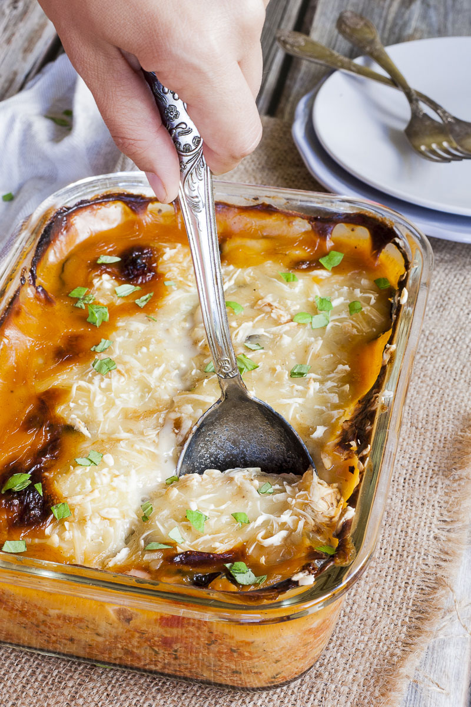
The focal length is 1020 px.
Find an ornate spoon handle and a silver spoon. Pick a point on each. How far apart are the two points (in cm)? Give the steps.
Ornate spoon handle: pixel (198, 224), depth ≈ 40.3 cm
Silver spoon: pixel (234, 407), depth ≈ 43.6 cm
Difference across the image ≈ 7.5 cm
Depth difference = 43.6 - 40.3 = 3.3 cm
Distance = √(difference across the image² + depth difference²) = √(7.5² + 3.3²) = 8.2 cm
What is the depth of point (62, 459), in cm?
43.1
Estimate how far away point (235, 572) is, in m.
0.385
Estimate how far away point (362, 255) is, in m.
0.500
